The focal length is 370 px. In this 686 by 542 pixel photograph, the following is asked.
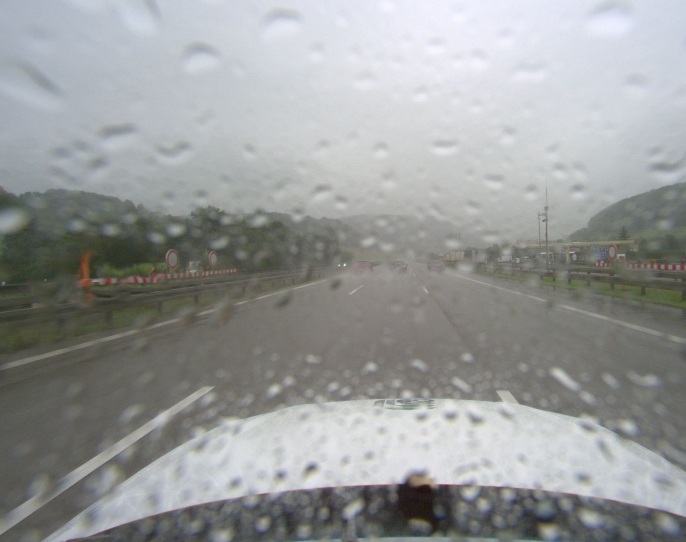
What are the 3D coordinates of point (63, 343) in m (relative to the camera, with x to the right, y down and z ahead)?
(-5.38, 1.39, 8.36)

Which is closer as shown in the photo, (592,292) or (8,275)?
(592,292)

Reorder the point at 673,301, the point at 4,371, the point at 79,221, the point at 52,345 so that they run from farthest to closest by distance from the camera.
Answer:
the point at 79,221 → the point at 673,301 → the point at 52,345 → the point at 4,371

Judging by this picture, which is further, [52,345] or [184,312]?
[184,312]

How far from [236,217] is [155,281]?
206ft

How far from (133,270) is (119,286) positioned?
776 millimetres

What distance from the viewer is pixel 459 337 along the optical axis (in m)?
6.93

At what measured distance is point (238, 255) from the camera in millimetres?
18659

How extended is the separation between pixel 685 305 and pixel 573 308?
3180mm

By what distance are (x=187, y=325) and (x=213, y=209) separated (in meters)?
53.6

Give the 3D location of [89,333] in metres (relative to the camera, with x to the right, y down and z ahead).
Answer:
(-5.67, 1.40, 9.62)

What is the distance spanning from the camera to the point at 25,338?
8248 mm

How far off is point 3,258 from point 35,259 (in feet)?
18.2

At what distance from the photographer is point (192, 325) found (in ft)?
50.9

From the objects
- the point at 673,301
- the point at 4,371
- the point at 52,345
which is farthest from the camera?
the point at 673,301

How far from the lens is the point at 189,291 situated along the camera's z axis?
15.7 meters

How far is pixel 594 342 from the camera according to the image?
596 centimetres

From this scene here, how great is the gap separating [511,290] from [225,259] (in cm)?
1375

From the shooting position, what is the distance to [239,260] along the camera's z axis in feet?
61.7

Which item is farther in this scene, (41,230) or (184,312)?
(41,230)

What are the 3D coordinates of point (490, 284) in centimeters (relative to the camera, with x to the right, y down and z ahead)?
(874, 77, 2095)

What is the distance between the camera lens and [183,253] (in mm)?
15613

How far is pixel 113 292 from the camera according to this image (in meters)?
12.5
